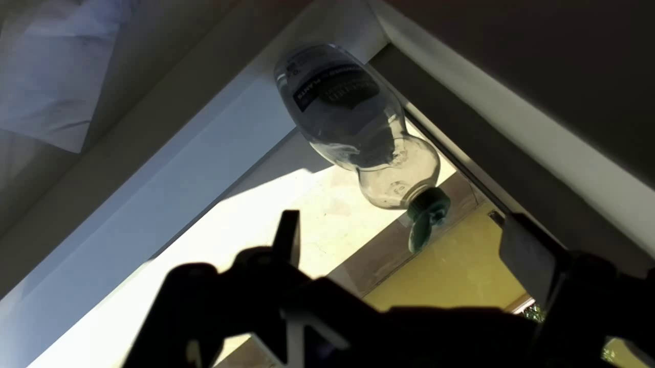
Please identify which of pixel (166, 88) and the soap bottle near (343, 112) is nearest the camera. soap bottle near (343, 112)
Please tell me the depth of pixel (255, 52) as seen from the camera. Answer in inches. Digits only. 14.1
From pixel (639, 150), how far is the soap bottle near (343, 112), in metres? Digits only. 0.189
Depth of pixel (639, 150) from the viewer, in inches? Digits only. 7.7
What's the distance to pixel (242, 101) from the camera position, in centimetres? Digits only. 38.4
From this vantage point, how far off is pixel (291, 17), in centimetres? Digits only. 35.1
